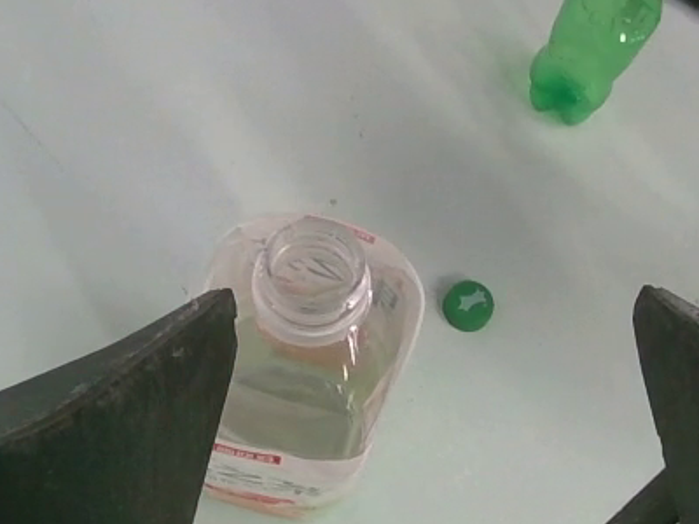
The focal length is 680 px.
Q1. In a left-right flipped copy of this picture, which side would the green cap seen at (469, 306) be on relative to the green bottle seen at (609, 14), left or right?
A1. right

Q2. After rotating the image a quarter turn to the left, would the green bottle seen at (609, 14) sit below or above the green cap seen at (469, 306)?
A2. above

